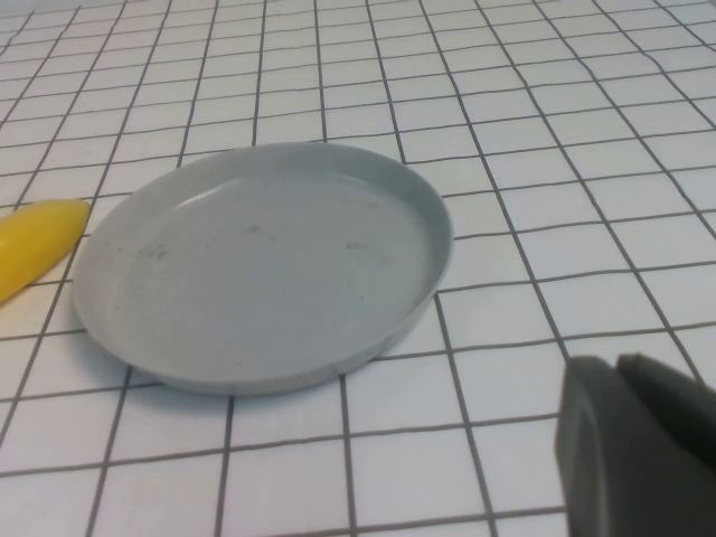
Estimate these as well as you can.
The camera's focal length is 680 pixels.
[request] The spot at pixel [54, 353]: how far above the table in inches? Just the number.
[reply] 0.0
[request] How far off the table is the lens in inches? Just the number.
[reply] 9.2
